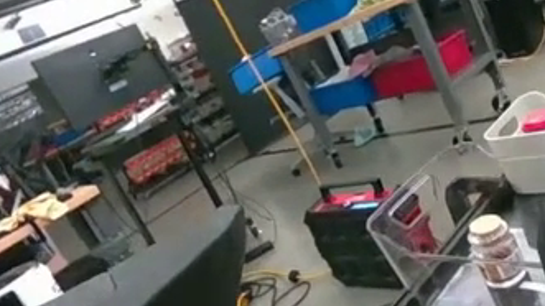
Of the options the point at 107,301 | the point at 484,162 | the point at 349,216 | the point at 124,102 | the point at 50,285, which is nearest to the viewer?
the point at 107,301

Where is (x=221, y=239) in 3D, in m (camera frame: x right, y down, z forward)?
(-0.008, 0.014, 0.093)

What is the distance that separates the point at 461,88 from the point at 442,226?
349.8 centimetres

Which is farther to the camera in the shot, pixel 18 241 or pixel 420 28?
pixel 420 28

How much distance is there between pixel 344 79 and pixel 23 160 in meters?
2.23

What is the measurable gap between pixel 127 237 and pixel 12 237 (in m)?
0.71

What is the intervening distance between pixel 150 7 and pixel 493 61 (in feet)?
11.31

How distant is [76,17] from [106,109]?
7.500 feet

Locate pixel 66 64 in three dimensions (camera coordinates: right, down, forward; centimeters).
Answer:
(-115.9, -50.7, 320.9)

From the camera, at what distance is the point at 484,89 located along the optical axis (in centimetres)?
363.7

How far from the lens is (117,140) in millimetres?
3420

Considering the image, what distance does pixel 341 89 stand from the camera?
3.95m

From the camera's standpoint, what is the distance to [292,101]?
169.92 inches

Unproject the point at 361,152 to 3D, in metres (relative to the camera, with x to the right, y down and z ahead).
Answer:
(0.709, -0.008, 4.172)

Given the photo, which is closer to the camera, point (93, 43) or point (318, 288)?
point (318, 288)

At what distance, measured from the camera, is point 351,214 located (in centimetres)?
218.7

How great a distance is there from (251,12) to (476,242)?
4473 millimetres

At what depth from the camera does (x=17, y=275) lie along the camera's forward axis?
121.7 centimetres

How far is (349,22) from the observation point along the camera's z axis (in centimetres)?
314.0

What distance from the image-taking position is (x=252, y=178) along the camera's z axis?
495.2 cm

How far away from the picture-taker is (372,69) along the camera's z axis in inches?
143.51

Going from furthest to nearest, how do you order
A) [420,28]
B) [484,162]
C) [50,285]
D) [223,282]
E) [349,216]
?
1. [420,28]
2. [349,216]
3. [50,285]
4. [484,162]
5. [223,282]

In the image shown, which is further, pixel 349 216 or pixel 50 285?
pixel 349 216
